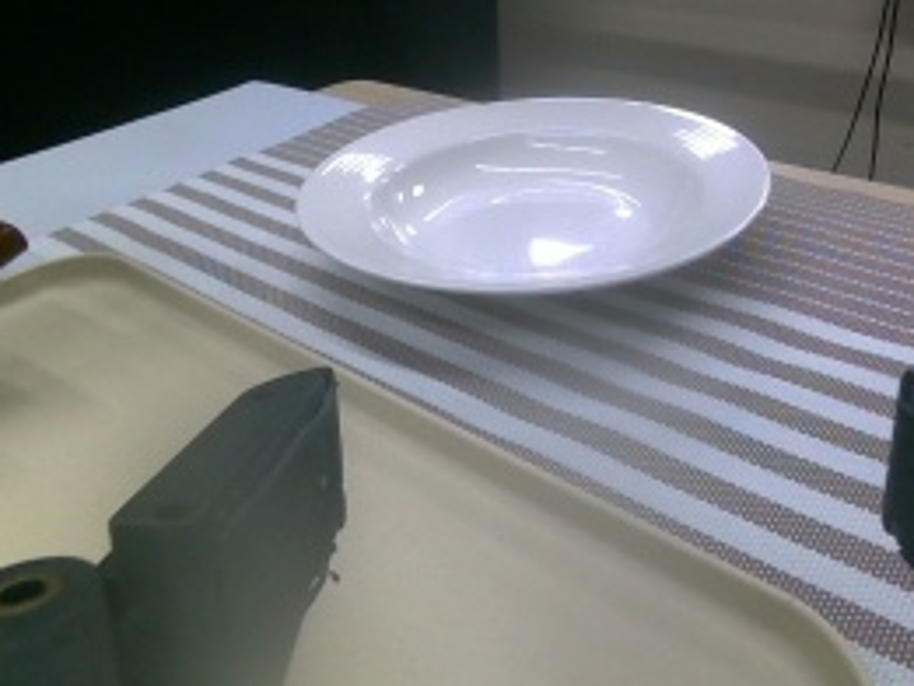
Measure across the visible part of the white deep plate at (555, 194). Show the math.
Physical size: about 20.2 cm
Edge pixels: (298, 211), (766, 180)
Size in the image = sqrt((766 - 298)^2 + (211 - 180)^2) = 469 px
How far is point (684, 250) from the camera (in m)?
0.29
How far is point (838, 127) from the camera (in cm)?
137.8
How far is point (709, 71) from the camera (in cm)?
145.0
